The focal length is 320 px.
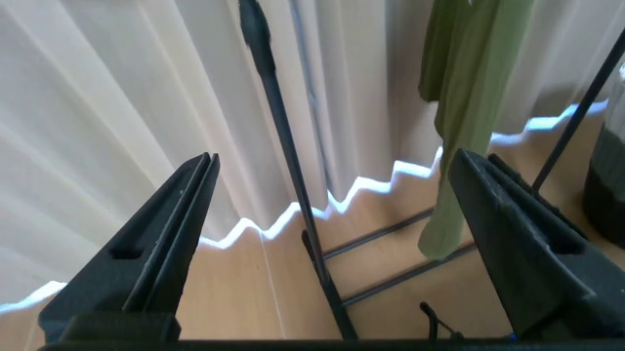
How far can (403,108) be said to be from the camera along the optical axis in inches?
34.40

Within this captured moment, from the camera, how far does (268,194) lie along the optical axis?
3.132 ft

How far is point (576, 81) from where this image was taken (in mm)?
990

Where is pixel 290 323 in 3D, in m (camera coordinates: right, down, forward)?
(-0.058, 0.430, 0.924)

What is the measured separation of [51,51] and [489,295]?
1136 millimetres

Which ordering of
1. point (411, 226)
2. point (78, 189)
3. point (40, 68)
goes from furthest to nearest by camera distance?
point (411, 226) > point (78, 189) > point (40, 68)

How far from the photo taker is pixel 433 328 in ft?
2.817

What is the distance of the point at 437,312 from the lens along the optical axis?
0.885 meters

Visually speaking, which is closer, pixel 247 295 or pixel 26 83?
pixel 26 83

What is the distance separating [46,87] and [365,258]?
886 mm

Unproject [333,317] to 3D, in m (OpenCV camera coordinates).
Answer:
(0.067, 0.409, 0.916)

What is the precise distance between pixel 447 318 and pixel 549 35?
81.2cm

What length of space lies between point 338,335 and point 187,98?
72.8 cm

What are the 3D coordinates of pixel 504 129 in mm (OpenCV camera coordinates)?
(684, -165, 1117)

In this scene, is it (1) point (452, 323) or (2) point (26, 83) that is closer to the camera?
(2) point (26, 83)

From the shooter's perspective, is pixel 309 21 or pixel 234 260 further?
pixel 234 260

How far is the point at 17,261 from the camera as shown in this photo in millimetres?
859

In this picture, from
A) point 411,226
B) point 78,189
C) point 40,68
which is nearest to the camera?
point 40,68

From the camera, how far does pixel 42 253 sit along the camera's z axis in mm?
868

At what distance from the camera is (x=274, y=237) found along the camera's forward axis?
43.15 inches

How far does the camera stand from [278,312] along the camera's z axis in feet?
3.105

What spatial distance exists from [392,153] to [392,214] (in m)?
0.219

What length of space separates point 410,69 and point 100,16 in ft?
2.098
